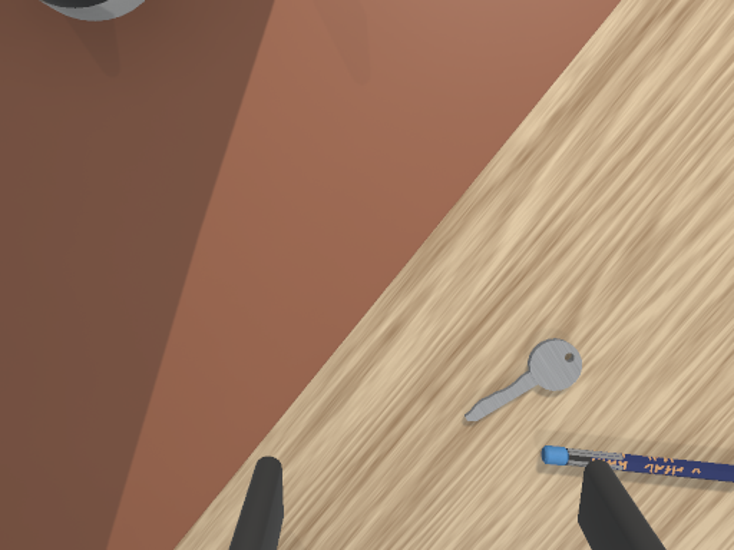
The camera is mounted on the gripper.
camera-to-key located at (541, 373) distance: 9.3 in
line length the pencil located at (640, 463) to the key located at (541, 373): 2.2 in
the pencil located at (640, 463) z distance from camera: 9.3 in
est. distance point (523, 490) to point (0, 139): 10.4 in
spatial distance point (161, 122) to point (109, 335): 3.6 in
